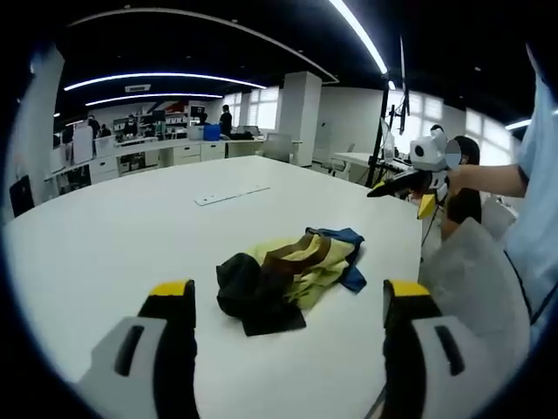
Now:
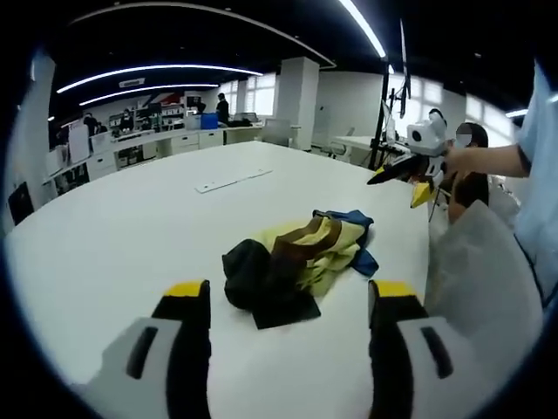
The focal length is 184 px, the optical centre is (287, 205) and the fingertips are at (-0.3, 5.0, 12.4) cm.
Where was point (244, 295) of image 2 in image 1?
[235, 304]
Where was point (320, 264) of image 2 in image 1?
[307, 278]
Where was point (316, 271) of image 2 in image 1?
[303, 285]
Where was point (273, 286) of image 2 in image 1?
[262, 298]
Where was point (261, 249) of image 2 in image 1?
[253, 262]
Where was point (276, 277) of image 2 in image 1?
[265, 289]
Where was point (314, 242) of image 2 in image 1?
[302, 258]
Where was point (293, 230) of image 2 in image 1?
[283, 246]
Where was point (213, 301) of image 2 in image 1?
[198, 302]
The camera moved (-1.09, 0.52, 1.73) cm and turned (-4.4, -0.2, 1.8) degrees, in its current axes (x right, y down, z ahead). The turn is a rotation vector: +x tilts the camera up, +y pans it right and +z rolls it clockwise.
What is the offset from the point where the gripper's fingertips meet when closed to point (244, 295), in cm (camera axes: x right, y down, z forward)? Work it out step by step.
In image 1: (235, 304)
Lens distortion: too large to triangulate
Depth ≈ 18.1 cm
Right of the camera ≈ -4.7 cm
Down from the camera ≈ 9.9 cm
From the fingertips = (right, down, depth) − fingertips = (-4.7, 9.9, 18.1) − (-0.3, 5.0, 12.4) = (-4.4, 4.9, 5.7) cm
Would the fingertips close on that exact spot? no
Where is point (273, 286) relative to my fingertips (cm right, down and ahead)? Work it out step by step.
In image 1: (262, 298)
Lens distortion: small
With the camera's turn undone = (262, 298) rotated by (4.4, 0.2, -1.8) degrees = (266, 282)
Parallax in x = 266 − 273 = -7 px, too small to triangulate
Depth ≈ 19.7 cm
Right of the camera ≈ -1.6 cm
Down from the camera ≈ 9.3 cm
From the fingertips = (right, down, depth) − fingertips = (-1.6, 9.3, 19.7) − (-0.3, 5.0, 12.4) = (-1.3, 4.3, 7.3) cm
Would the fingertips close on that exact spot? no
